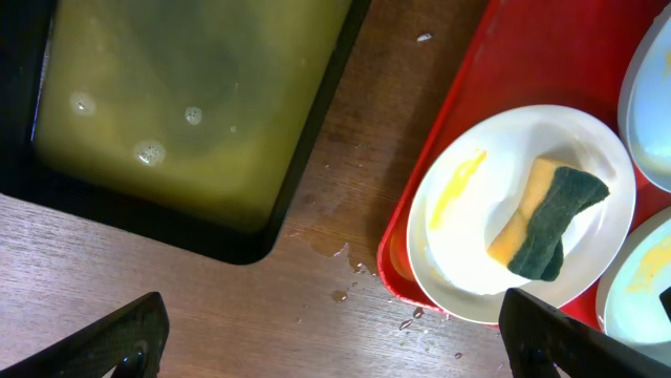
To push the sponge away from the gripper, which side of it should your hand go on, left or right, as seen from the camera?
left
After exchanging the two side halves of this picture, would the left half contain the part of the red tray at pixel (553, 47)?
yes
